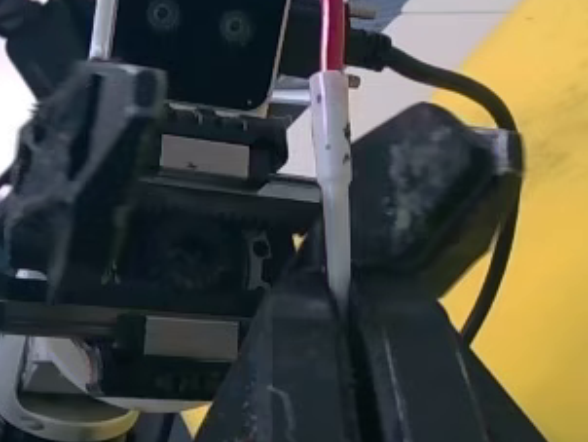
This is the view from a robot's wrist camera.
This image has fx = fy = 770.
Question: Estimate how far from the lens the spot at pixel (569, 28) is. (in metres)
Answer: Roughly 0.480 metres

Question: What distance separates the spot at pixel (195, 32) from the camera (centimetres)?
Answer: Roughly 18.8 centimetres

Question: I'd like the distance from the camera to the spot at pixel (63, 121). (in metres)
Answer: Roughly 0.142 metres

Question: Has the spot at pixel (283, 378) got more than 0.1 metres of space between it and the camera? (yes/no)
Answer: No

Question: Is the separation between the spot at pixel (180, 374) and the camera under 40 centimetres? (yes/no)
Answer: Yes

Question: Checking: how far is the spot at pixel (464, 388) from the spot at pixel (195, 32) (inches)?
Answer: Roughly 5.5 inches

